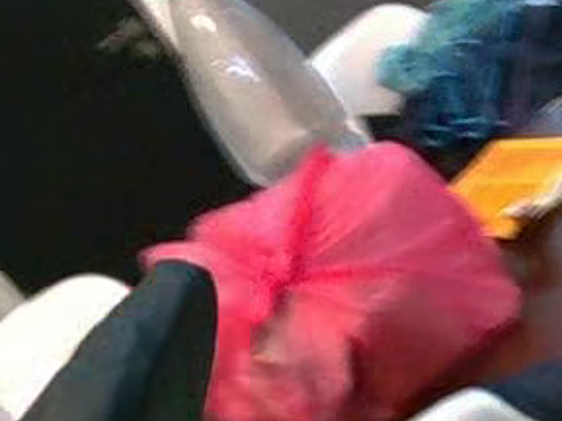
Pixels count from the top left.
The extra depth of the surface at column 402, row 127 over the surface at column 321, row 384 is 769 mm.
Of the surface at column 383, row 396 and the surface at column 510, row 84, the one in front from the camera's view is the surface at column 383, row 396.
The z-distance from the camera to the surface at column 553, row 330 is 388 mm.
